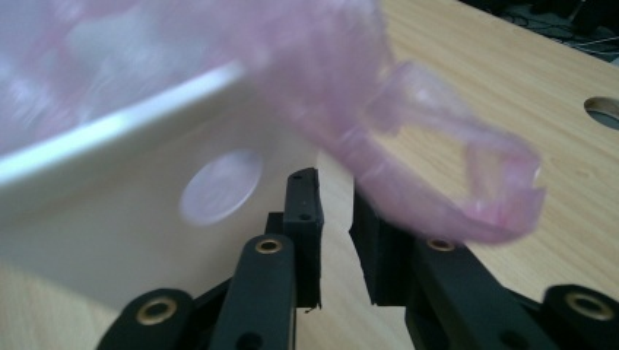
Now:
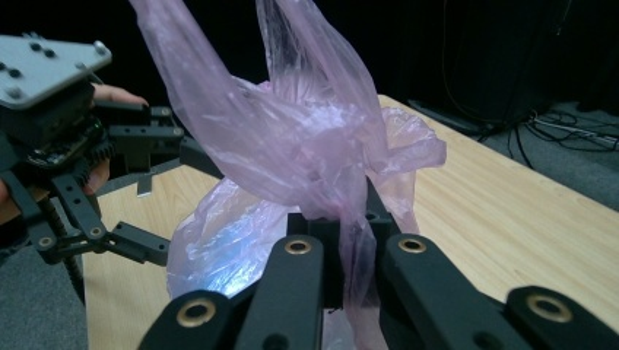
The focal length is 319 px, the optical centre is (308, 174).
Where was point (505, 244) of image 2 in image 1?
[433, 68]
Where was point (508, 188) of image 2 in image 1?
[444, 22]
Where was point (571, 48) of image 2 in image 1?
out of view
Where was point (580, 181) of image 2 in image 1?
hidden
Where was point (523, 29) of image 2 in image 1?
out of view
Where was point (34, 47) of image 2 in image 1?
out of view
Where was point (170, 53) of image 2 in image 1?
out of view
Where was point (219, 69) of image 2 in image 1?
out of view
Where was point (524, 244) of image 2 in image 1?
[453, 67]
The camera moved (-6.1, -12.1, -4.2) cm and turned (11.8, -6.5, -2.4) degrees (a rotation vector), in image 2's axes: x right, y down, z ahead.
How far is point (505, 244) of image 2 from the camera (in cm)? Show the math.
In image 1: (433, 68)
Lens distortion: small
Without the rotation = (433, 68) rotated by (-11.8, 6.5, 2.4) degrees = (473, 140)
Parallax in y = 140 − 244 = -104 px
Pixels from centre = 140 − 174 = -34 px
Depth = (focal length × move down − pixels from centre × move ahead) ÷ parallax = (319 × (-12.1) − (-34) × (-4.2)) ÷ (-104) = (-3859.9 − 142.8) ÷ (-104) = -4002.7 ÷ (-104) = 38.5 cm
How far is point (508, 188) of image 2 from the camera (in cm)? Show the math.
In image 1: (444, 22)
Lens distortion: small
Without the rotation = (444, 22) rotated by (-11.8, 6.5, 2.4) degrees = (482, 97)
Parallax in y = 97 − 188 = -91 px
Pixels from centre = 97 − 174 = -77 px
Depth = (focal length × move down − pixels from centre × move ahead) ÷ parallax = (319 × (-12.1) − (-77) × (-4.2)) ÷ (-91) = (-3859.9 − 323.4) ÷ (-91) = -4183.3 ÷ (-91) = 46.0 cm
